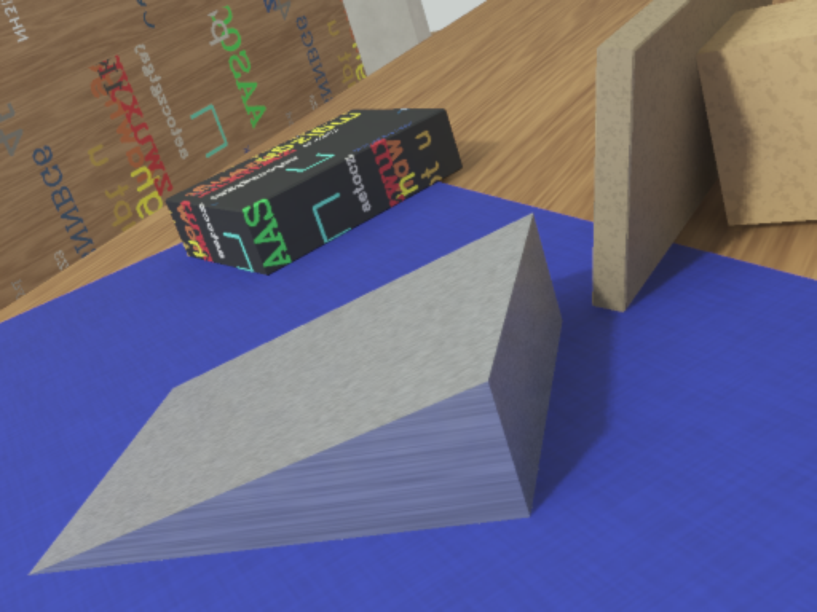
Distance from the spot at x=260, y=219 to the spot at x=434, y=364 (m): 0.178 m
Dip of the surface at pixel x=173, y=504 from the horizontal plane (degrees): 14°
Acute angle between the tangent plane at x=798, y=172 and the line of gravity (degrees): 0°
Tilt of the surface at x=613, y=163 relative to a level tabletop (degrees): 90°
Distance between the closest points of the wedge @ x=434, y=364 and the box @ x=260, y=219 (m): 0.078 m
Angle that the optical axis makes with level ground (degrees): 23°
